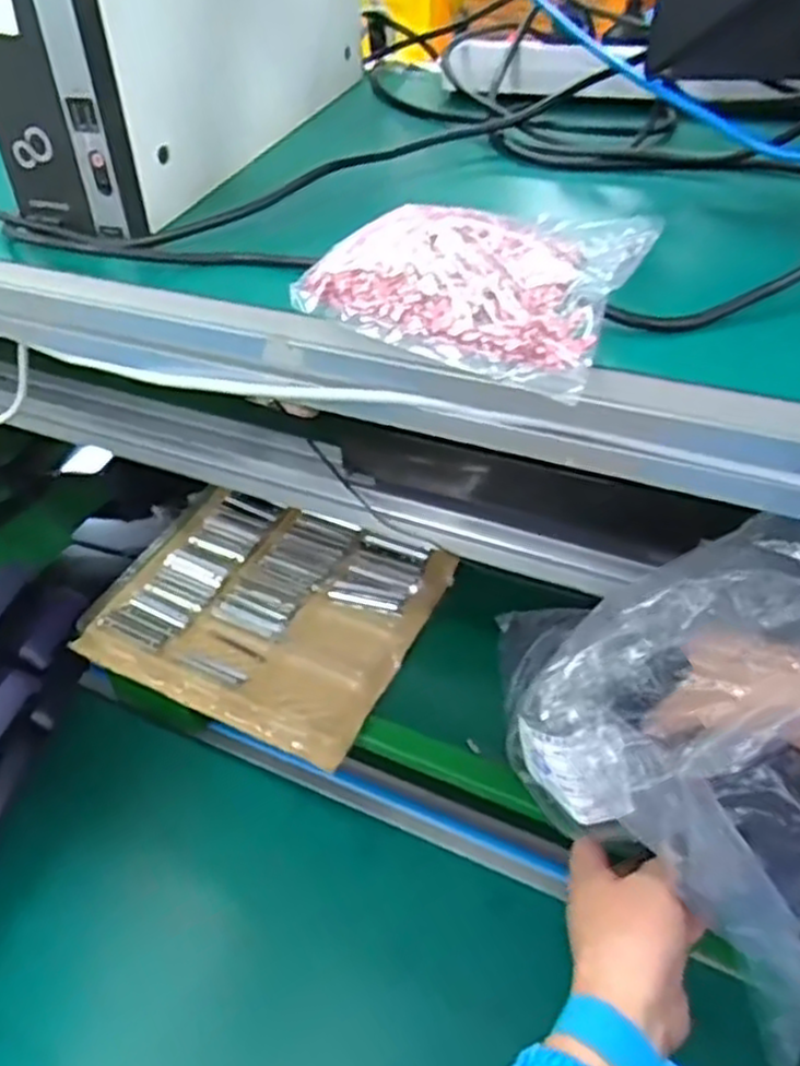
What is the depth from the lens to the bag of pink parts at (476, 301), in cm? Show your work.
Edge pixels: (291, 284), (586, 382)
Actual span across the view ≈ 15.0 cm
Span in pixels = √((586 − 291)² + (382 − 284)²) = 311 px
Focal length ≈ 830 px
Distance = focal length × actual span / span in pixels = 830 × 15.0 / 311 = 40.0 cm
